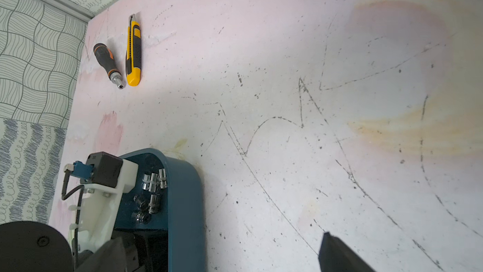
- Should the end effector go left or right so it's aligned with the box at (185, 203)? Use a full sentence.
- The lateral correction needed for the box at (185, 203) is to the left.
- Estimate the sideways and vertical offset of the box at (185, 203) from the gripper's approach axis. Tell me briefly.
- It's 3.9cm to the left and 10.6cm down.
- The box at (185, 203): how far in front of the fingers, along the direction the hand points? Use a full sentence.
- The gripper's remaining advance to be level with the box at (185, 203) is 13.1cm.
